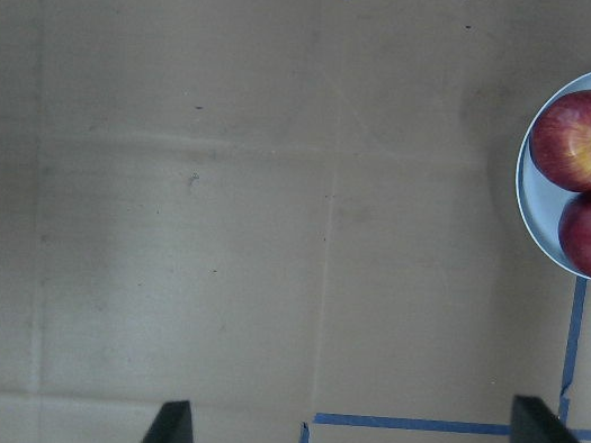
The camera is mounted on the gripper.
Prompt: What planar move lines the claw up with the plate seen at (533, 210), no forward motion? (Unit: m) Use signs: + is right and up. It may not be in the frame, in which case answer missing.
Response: (0.182, 0.035)

